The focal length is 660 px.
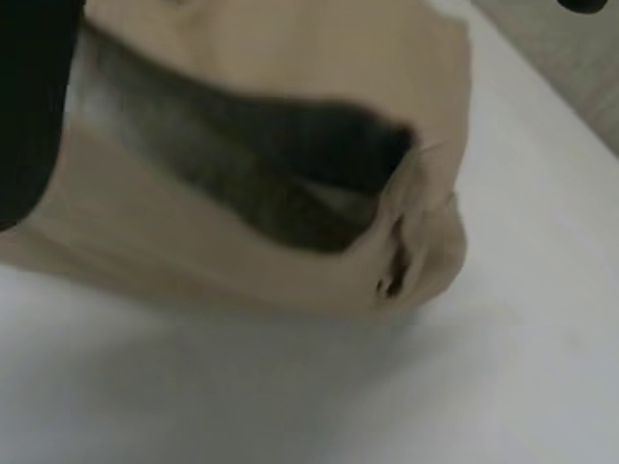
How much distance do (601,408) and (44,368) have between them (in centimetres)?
31.0

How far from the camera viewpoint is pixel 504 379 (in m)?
0.374

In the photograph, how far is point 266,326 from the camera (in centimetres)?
33.5

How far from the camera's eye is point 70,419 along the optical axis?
0.273 meters

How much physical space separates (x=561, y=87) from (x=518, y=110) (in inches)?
4.40

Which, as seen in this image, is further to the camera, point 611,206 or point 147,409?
point 611,206

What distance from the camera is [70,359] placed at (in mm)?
287

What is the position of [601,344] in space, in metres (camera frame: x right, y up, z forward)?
(0.197, -0.076, 0.429)

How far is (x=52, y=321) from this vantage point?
29.4 centimetres

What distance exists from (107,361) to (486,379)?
20.2 cm

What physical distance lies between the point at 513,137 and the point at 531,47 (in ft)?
0.616

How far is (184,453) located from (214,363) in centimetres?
4.4

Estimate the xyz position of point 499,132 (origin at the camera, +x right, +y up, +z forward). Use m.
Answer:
(0.164, 0.085, 0.548)

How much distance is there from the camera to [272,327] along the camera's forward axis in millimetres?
335

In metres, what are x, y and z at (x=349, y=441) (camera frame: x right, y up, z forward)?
(0.019, -0.097, 0.312)

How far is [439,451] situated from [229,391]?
109mm

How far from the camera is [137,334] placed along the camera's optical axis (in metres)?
0.306

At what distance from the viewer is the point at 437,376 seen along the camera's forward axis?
35.7 centimetres

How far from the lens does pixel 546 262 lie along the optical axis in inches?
18.11
